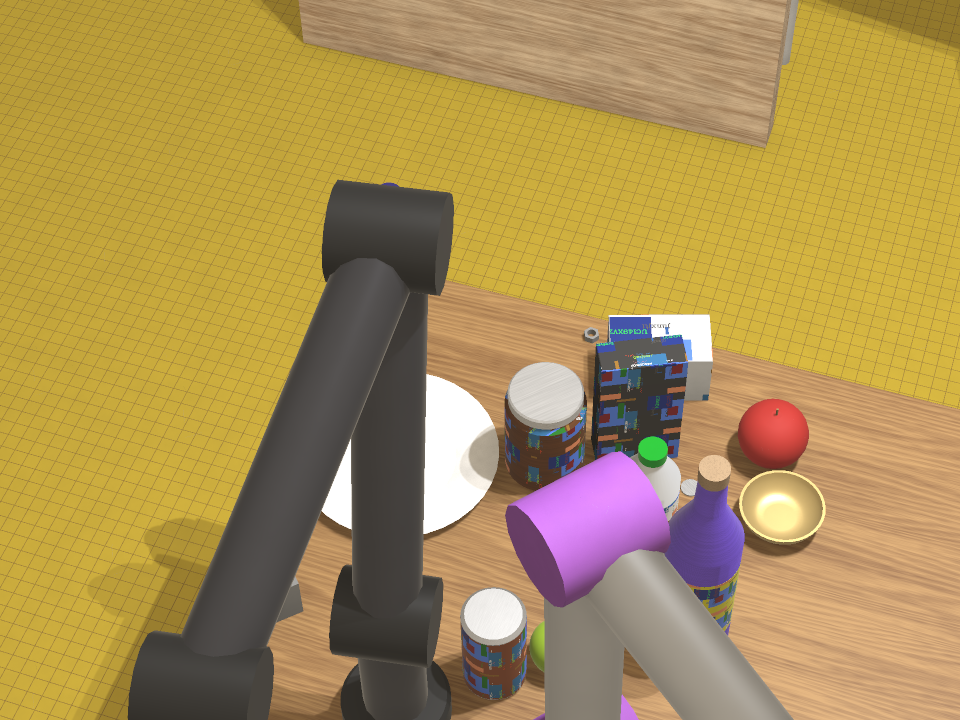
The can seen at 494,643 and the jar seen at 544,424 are 0.3 metres apart.
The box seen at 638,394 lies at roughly 2.1 metres from the camera.
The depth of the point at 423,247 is 1.6 metres.
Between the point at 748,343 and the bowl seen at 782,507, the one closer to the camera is the bowl seen at 782,507.
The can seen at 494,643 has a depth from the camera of 1.9 metres.
